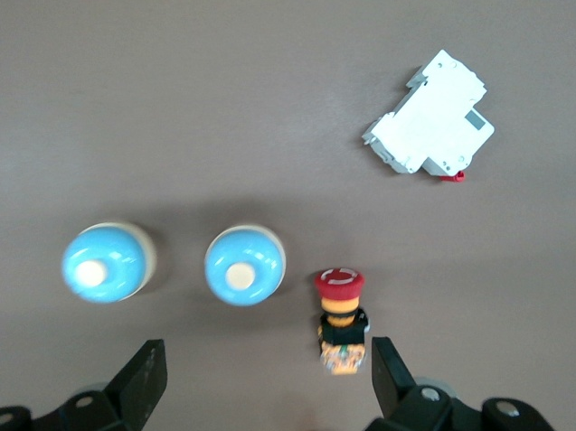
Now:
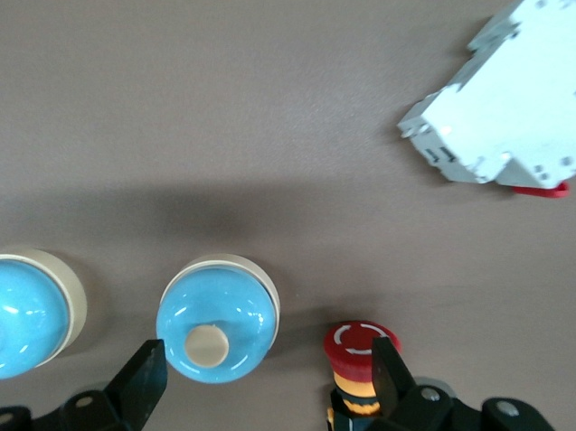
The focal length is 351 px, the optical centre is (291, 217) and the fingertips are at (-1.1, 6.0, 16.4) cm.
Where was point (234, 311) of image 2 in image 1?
[256, 257]
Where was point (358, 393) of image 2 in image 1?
[337, 309]
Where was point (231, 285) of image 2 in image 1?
[255, 240]
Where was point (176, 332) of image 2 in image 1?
[220, 268]
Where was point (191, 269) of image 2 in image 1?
[228, 231]
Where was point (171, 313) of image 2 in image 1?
[217, 257]
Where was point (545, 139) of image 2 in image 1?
[448, 145]
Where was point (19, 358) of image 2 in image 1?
[120, 288]
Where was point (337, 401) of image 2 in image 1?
[324, 319]
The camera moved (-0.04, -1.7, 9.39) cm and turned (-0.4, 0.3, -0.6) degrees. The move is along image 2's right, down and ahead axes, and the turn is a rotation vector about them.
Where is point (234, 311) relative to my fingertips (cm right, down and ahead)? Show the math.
Same point in image 1: (256, 257)
Lens distortion: small
Without the rotation = (256, 257) rotated by (0.4, -0.3, 0.6) degrees = (254, 254)
Shift in y = 254 - 311 = -57 px
Pixels from centre = 254 - 217 = 37 px
Depth = (focal length * move down - pixels from centre * move ahead) / shift = (351 * (-1.7) - 37 * 9.39) / (-57) = (-596.7 - 347.43) / (-57) = -944.13 / (-57) = 16.6 cm
Right of the camera = (x - centre x) * depth / focal length = (234 - 291) * 16.6 / 351 = -2.7 cm
Down from the camera = (y - centre y) * depth / focal length = (311 - 217) * 16.6 / 351 = 4.4 cm
From the fingertips = (right, down, depth) - fingertips = (-2.7, 4.4, 16.6) - (-1.1, 6.0, 16.4) = (-1.6, -1.6, 0.2) cm
Between the fingers? maybe
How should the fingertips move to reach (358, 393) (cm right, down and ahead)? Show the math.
Same point in image 1: (337, 309)
Lens distortion: small
Without the rotation = (337, 309) rotated by (0.4, -0.3, 0.6) degrees = (334, 307)
Shift in y = 307 - 393 = -86 px
Pixels from centre = 307 - 217 = 90 px
Depth = (focal length * move down - pixels from centre * move ahead) / shift = (351 * (-1.7) - 90 * 9.39) / (-86) = (-596.7 - 845.1) / (-86) = -1441.8 / (-86) = 16.8 cm
Right of the camera = (x - centre x) * depth / focal length = (358 - 291) * 16.8 / 351 = 3.2 cm
Down from the camera = (y - centre y) * depth / focal length = (393 - 217) * 16.8 / 351 = 8.4 cm
From the fingertips = (right, down, depth) - fingertips = (3.2, 8.4, 16.8) - (-1.1, 6.0, 16.4) = (4.3, 2.4, 0.4) cm
Between the fingers? no
